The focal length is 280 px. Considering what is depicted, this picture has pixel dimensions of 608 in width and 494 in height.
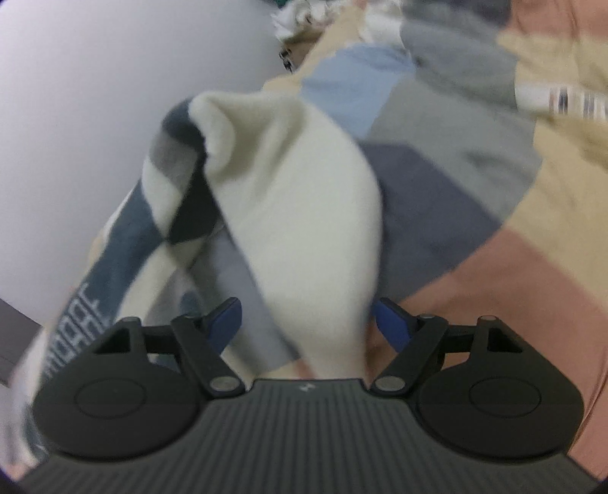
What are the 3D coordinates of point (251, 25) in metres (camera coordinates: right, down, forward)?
(-0.192, -0.698, 0.706)

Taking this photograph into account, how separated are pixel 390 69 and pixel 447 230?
182 millimetres

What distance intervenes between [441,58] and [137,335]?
0.310 m

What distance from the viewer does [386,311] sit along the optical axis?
4.43 inches

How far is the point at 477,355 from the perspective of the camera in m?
0.062

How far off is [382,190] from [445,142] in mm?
57

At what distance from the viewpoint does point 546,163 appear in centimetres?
13.5

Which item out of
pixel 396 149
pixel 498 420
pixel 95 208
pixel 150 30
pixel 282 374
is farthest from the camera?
pixel 95 208

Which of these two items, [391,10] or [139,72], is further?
[139,72]

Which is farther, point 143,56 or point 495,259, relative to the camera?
point 143,56

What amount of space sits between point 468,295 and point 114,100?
982mm

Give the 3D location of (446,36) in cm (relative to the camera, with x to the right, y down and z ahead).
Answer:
(14.3, -21.5, 21.3)

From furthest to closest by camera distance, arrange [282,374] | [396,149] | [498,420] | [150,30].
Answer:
[150,30], [396,149], [282,374], [498,420]

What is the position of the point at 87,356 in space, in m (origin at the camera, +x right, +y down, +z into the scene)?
(-0.061, 0.032, 0.054)

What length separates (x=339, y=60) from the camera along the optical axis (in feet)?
0.914

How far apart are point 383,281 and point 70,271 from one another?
124.6 centimetres

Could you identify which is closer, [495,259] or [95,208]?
[495,259]

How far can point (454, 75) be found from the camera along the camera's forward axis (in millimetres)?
193

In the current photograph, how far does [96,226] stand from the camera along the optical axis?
826 mm

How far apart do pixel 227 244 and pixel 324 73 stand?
216 mm

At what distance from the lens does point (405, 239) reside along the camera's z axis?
158 millimetres

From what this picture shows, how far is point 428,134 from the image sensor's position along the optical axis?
174 millimetres

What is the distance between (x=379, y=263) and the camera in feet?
0.515
